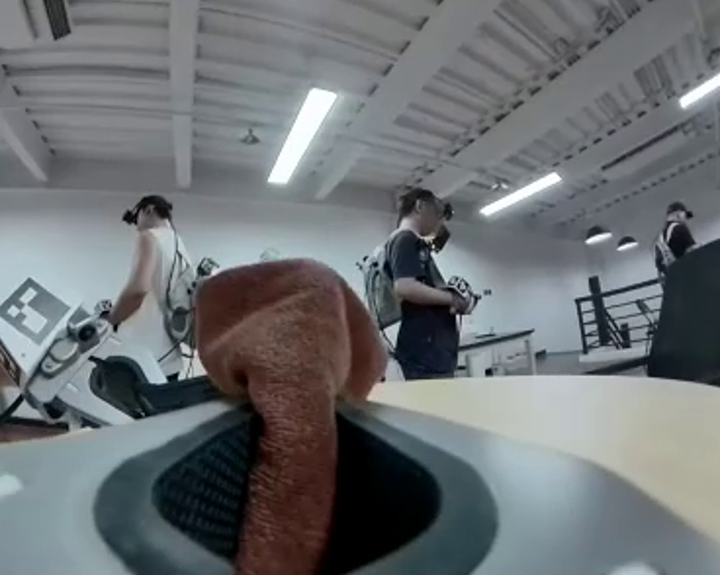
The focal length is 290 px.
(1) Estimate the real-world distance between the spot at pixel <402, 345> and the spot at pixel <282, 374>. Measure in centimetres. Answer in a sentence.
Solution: From the spot at pixel <402, 345> to the spot at pixel <282, 374> it is 125 cm.
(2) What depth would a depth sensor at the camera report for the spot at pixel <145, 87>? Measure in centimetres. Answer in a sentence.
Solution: The distance between the camera and the spot at pixel <145, 87> comes out to 175 cm.
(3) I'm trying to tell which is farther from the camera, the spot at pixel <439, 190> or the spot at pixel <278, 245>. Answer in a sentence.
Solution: When the spot at pixel <439, 190> and the spot at pixel <278, 245> are compared by camera distance, the farther is the spot at pixel <439, 190>.
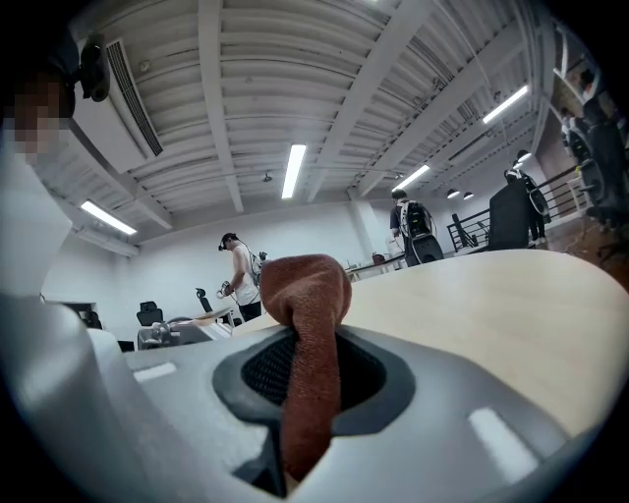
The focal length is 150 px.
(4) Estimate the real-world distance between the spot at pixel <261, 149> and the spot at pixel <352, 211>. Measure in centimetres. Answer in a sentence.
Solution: From the spot at pixel <261, 149> to the spot at pixel <352, 211> it is 289 cm.
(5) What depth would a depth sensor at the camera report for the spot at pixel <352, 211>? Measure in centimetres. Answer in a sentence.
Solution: The distance between the camera and the spot at pixel <352, 211> comes out to 417 cm.
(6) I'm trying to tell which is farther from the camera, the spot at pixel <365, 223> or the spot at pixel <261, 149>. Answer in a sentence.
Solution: When the spot at pixel <365, 223> and the spot at pixel <261, 149> are compared by camera distance, the farther is the spot at pixel <365, 223>.
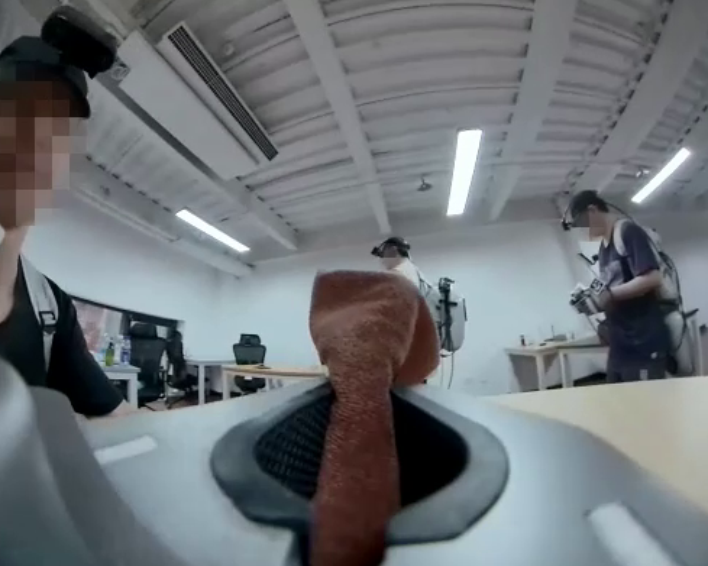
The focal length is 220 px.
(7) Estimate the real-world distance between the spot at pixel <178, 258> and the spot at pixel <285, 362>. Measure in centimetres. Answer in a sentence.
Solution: From the spot at pixel <178, 258> to the spot at pixel <285, 362> it is 283 cm.
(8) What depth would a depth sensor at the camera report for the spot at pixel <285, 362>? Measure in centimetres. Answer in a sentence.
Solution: The distance between the camera and the spot at pixel <285, 362> comes out to 365 cm.
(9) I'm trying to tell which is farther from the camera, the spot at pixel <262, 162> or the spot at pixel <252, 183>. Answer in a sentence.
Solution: When the spot at pixel <262, 162> and the spot at pixel <252, 183> are compared by camera distance, the farther is the spot at pixel <252, 183>.
